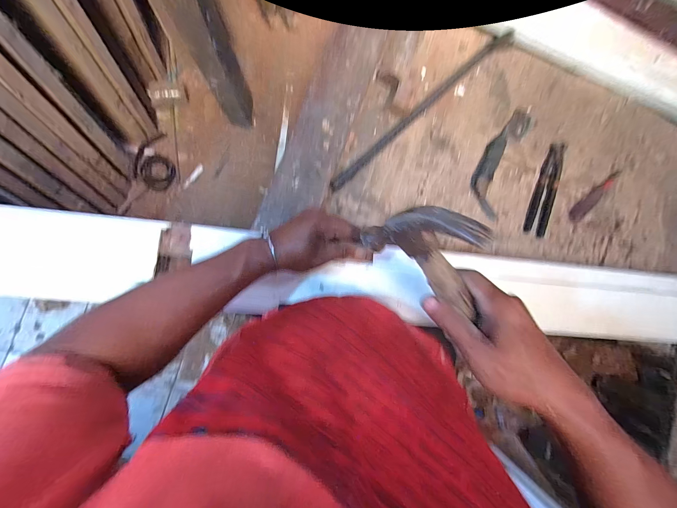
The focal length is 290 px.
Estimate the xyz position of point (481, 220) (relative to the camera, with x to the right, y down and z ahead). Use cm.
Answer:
(30.5, -7.2, 62.1)

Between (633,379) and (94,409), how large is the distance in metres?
1.510

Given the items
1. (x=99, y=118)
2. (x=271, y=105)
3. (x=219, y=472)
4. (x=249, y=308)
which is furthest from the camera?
(x=271, y=105)

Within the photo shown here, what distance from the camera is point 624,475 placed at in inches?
8.93

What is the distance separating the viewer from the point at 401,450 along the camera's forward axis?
0.200 metres

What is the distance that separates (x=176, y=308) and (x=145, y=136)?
3.706 feet

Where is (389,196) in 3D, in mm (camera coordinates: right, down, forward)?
(105, -117, 595)

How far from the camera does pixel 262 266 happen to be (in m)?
0.352

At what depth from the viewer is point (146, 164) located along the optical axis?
115.9 cm

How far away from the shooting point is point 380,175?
0.597 m

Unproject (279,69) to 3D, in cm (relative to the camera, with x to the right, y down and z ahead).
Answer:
(-25.5, -80.0, 126.3)

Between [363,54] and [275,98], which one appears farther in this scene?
[275,98]

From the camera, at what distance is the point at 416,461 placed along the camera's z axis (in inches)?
7.67

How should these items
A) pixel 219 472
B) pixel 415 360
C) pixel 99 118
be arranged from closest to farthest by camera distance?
pixel 219 472, pixel 415 360, pixel 99 118

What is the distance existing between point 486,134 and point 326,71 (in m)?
0.370

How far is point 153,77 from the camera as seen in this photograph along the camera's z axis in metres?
1.122

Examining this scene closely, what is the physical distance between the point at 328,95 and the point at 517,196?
45.6 centimetres

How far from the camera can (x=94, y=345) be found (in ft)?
0.788

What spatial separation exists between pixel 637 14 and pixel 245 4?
4.306 ft

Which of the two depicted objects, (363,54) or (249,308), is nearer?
(249,308)

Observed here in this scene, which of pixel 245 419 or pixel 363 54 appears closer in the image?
pixel 245 419

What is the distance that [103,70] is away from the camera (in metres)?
0.861

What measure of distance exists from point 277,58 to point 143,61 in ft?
1.661
